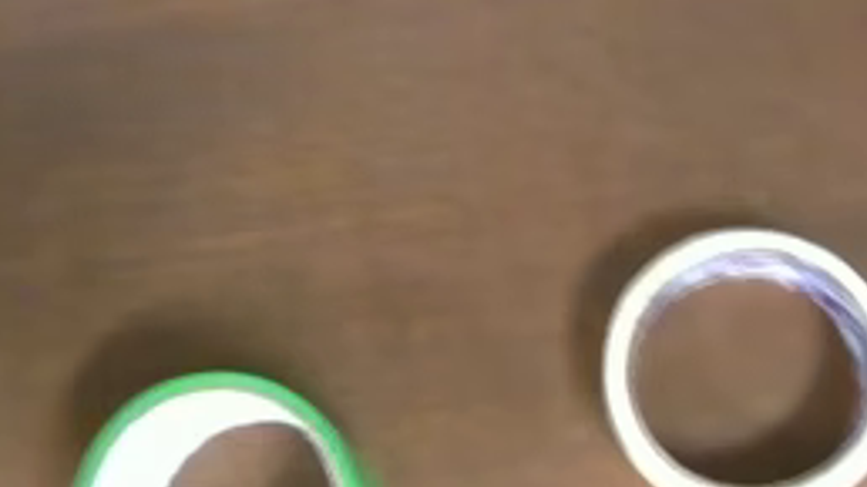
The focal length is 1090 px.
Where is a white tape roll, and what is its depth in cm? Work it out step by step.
Position in the image: (714, 256)
Edge pixels: (644, 269), (858, 483)
Span in pixels = √((858 - 644)² + (483 - 269)²) = 303 px
Physical span ≈ 9.3 cm
Depth = focal length · physical span / span in pixels = 1090 · 9.3 / 303 = 33.5 cm
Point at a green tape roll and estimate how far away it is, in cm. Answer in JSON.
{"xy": [193, 408], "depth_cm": 34.6}
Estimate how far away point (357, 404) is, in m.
0.379
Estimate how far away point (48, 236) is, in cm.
40.6
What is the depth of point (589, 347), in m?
0.373
